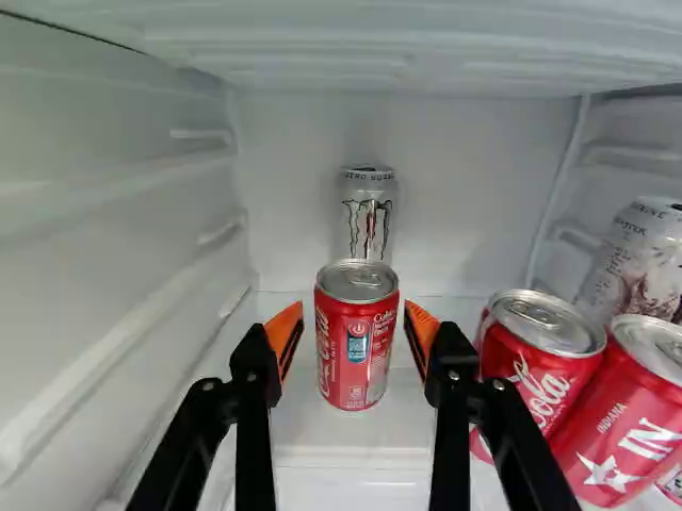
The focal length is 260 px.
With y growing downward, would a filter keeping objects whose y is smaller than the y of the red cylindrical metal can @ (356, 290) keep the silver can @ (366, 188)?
yes
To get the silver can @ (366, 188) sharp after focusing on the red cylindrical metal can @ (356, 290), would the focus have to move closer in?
no
